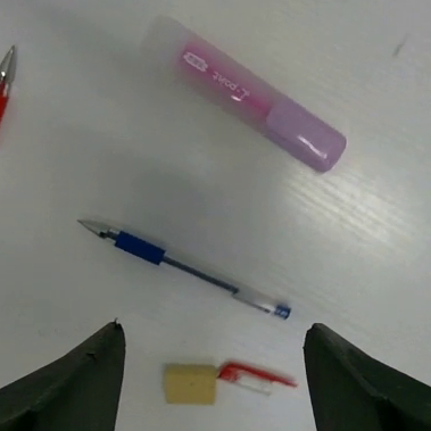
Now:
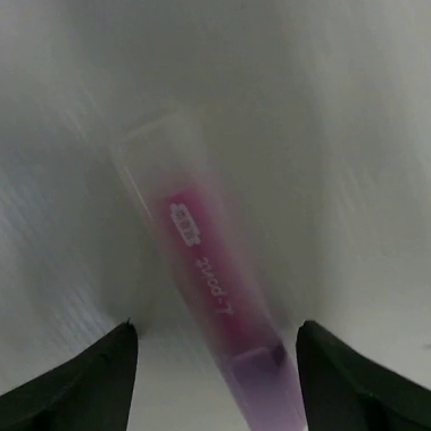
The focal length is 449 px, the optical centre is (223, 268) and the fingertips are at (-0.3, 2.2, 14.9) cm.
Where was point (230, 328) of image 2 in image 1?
[252, 103]
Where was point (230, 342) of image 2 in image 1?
[257, 110]
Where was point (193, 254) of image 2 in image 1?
[209, 73]
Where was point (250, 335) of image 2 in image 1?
[269, 100]
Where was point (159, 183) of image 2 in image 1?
[173, 48]
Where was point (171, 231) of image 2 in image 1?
[189, 68]
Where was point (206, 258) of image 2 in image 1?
[217, 72]
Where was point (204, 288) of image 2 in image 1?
[223, 89]
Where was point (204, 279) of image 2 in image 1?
[221, 83]
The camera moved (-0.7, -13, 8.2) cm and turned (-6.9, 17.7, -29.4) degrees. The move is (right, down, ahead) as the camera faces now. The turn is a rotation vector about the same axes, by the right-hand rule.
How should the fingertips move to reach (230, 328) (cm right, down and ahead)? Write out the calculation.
Same point in image 1: (252, 103)
Lens distortion: small
With the camera's turn undone = (252, 103) rotated by (6.9, -17.7, 29.4) degrees = (212, 43)
Disparity in y = 43 - 328 = -285 px
Pixels from centre = 43 - 268 = -225 px
Depth = (focal length * move down - pixels from centre * move ahead) / disparity = (449 * (-13) - (-225) * 8.2) / (-285) = (-5837 - (-1845)) / (-285) = -3992 / (-285) = 14.0 cm
Right of the camera = (x - centre x) * depth / focal length = (230 - 223) * 14.0 / 449 = 0.2 cm
Down from the camera = (y - centre y) * depth / focal length = (328 - 268) * 14.0 / 449 = 1.9 cm
Offset = (right, down, depth) - fingertips = (0.2, 1.9, 14.0) - (-0.3, 2.2, 14.9) = (0.5, -0.3, -0.9) cm
Would closing now pinch that exact spot? yes
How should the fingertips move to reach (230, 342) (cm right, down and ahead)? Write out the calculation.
Same point in image 1: (257, 110)
Lens distortion: small
With the camera's turn undone = (257, 110) rotated by (6.9, -17.7, 29.4) degrees = (213, 53)
Disparity in y = 53 - 342 = -289 px
Pixels from centre = 53 - 268 = -215 px
Depth = (focal length * move down - pixels from centre * move ahead) / disparity = (449 * (-13) - (-215) * 8.2) / (-289) = (-5837 - (-1763)) / (-289) = -4074 / (-289) = 14.1 cm
Right of the camera = (x - centre x) * depth / focal length = (230 - 223) * 14.1 / 449 = 0.2 cm
Down from the camera = (y - centre y) * depth / focal length = (342 - 268) * 14.1 / 449 = 2.3 cm
Offset = (right, down, depth) - fingertips = (0.2, 2.3, 14.1) - (-0.3, 2.2, 14.9) = (0.5, 0.1, -0.8) cm
Would closing now pinch that exact spot? yes
